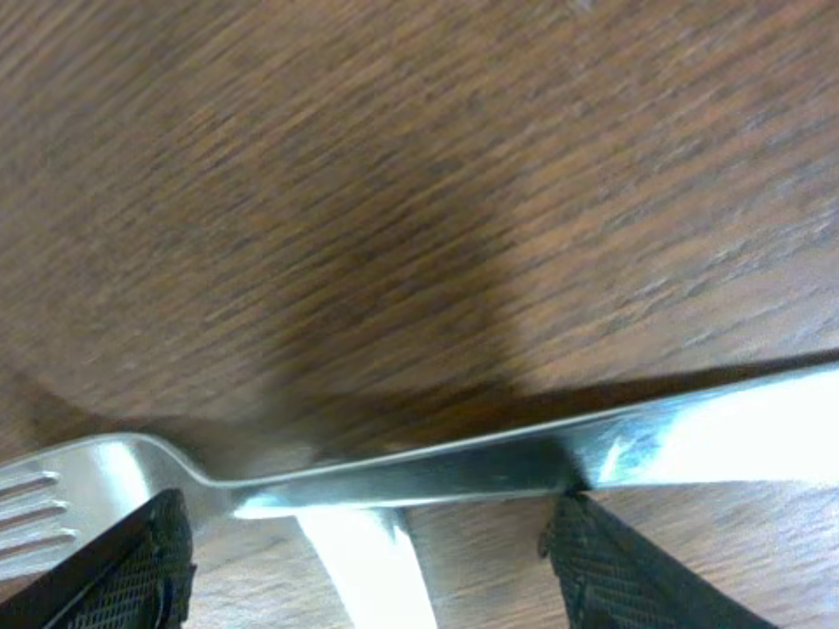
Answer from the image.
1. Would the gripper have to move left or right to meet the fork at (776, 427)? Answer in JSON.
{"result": "right"}
